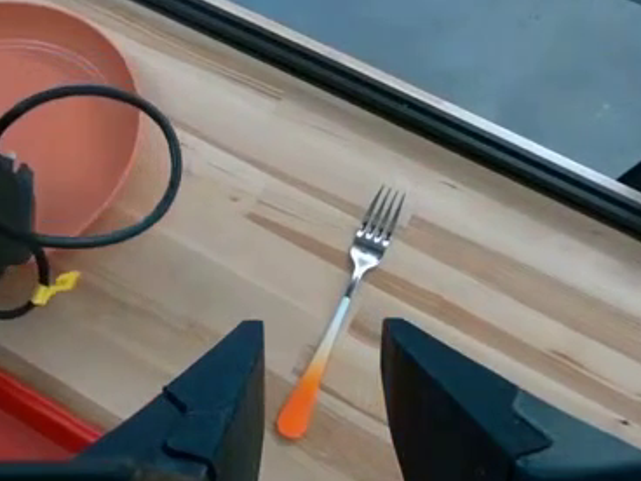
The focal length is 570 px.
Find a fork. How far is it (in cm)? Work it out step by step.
Position in the image: (338, 309)
Endpoints: (283, 438), (395, 188)
Span in the image = √((395 − 283)² + (438 − 188)²) = 274 px
Real span ≈ 21.9 cm
Depth = focal length × real span / span in the image = 570 × 21.9 / 274 = 45.6 cm
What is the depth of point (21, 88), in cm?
49.9
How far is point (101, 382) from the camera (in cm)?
41.7
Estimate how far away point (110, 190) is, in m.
0.44
